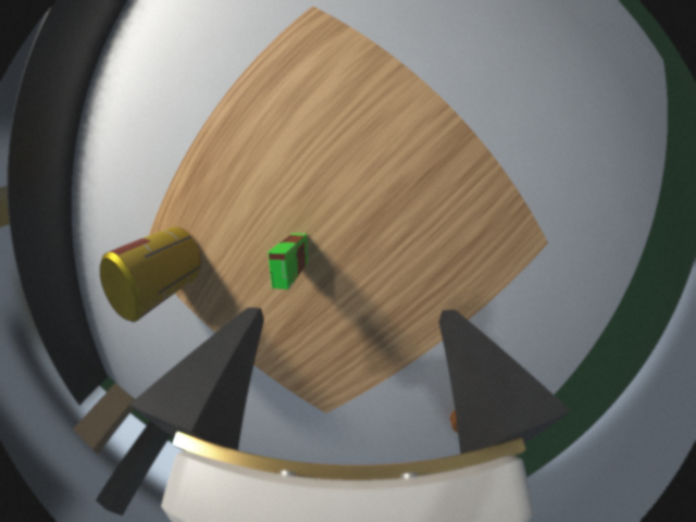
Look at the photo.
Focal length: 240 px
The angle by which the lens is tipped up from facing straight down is 20 degrees.
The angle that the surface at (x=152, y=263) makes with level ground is 90 degrees.
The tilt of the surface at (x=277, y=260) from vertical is 90 degrees.
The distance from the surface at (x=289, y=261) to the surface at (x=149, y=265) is 14 cm.
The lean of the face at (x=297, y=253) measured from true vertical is 0 degrees.
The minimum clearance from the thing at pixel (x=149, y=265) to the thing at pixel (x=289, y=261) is 12 cm.
